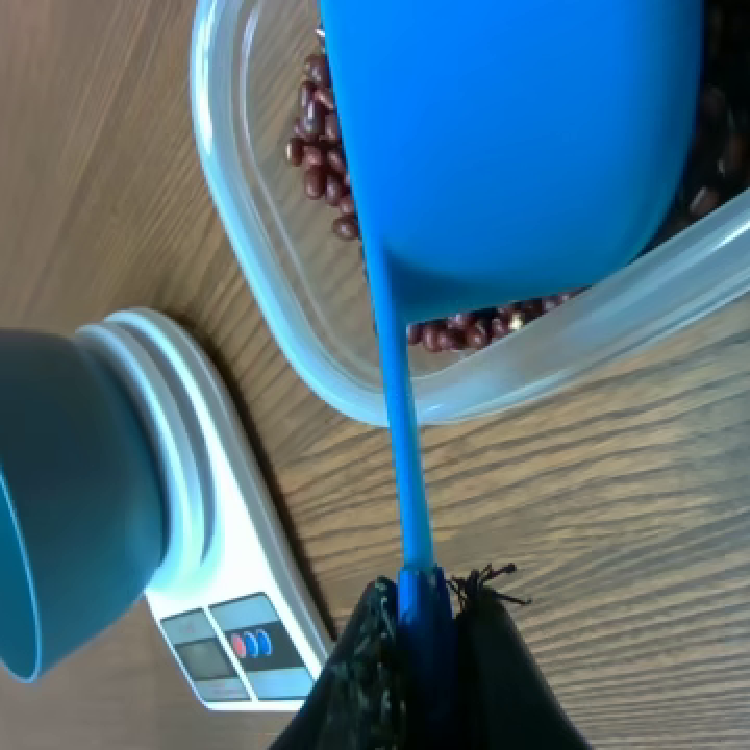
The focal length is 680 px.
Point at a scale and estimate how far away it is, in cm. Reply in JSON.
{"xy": [230, 594], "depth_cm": 32.8}
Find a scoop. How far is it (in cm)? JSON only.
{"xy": [515, 101], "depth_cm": 9.3}
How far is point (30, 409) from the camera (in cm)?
26.4
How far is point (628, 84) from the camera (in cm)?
9.3
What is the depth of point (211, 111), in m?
0.163
